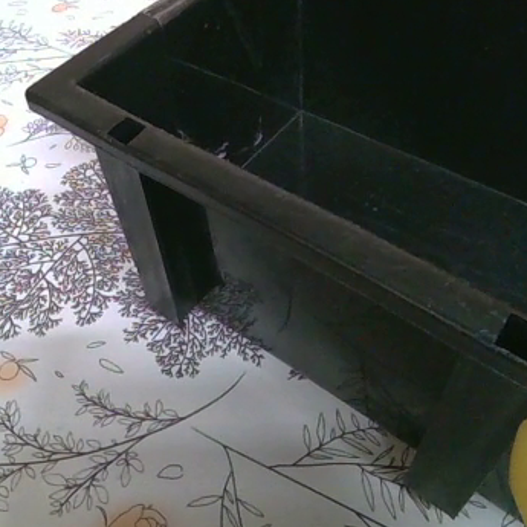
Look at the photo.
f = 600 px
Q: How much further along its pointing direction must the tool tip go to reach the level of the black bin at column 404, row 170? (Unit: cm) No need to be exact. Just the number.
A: 14
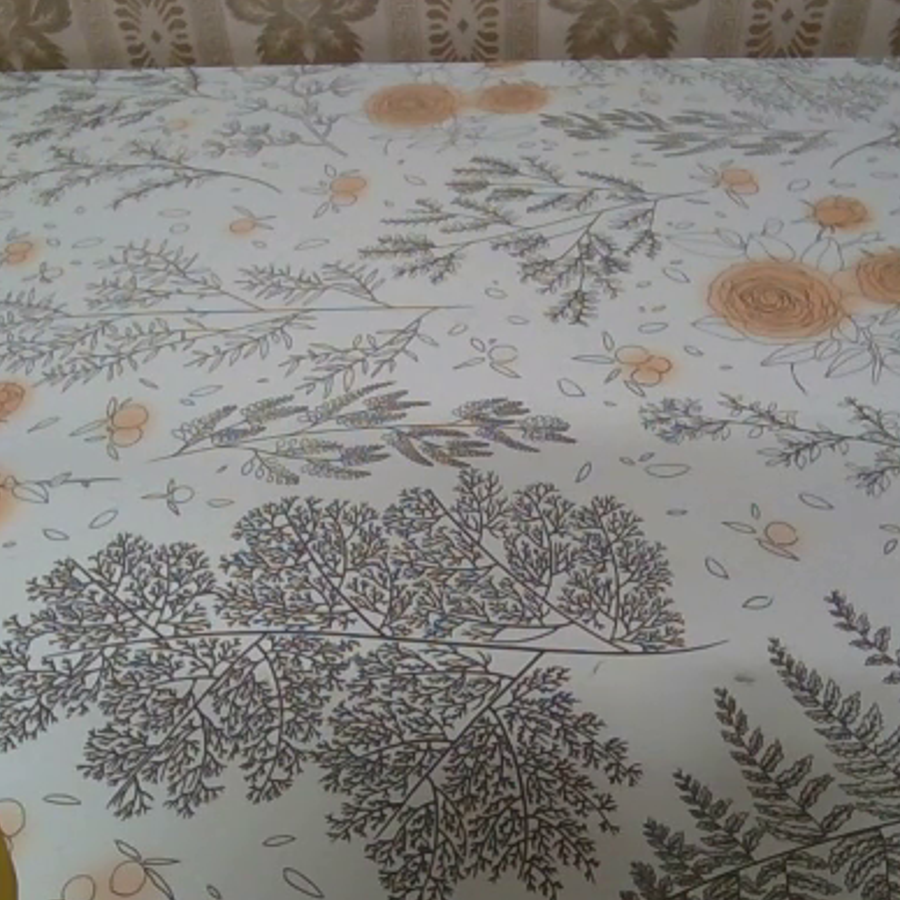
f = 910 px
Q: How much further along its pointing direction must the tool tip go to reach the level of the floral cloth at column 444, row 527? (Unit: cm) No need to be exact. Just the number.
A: 13
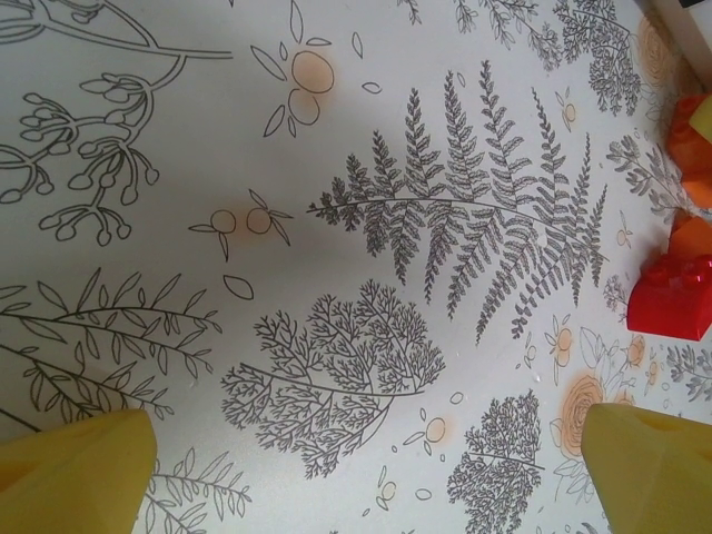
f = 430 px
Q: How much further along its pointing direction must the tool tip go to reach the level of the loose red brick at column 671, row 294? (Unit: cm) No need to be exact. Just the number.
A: 12
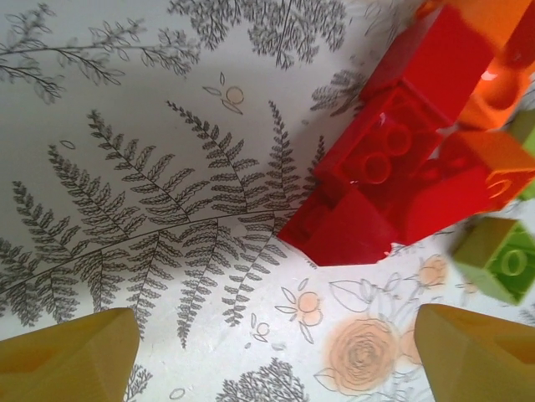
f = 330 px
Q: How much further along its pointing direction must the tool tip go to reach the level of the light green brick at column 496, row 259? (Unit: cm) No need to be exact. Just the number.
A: 6
